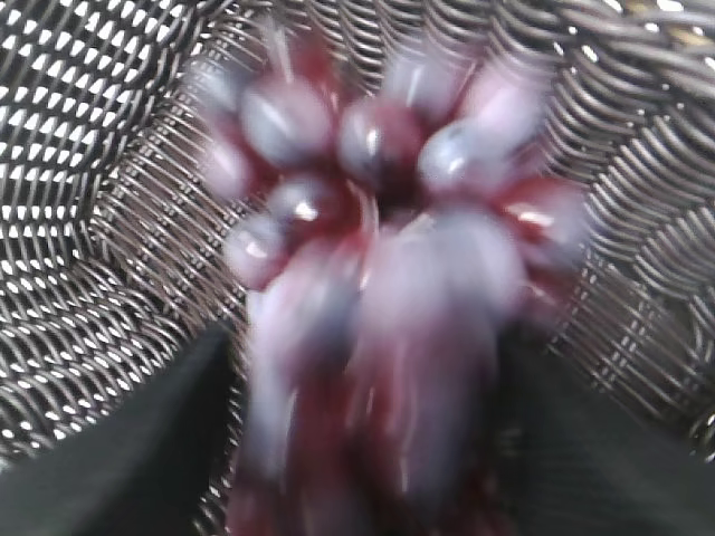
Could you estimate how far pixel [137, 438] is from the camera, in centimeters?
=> Around 9 centimeters.
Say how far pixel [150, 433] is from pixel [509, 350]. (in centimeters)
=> Around 7 centimeters.
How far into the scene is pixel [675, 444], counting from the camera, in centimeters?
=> Around 7 centimeters.
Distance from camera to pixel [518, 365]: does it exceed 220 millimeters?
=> No.
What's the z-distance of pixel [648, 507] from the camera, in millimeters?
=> Around 66 millimeters.
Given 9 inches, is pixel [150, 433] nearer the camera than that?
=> Yes.
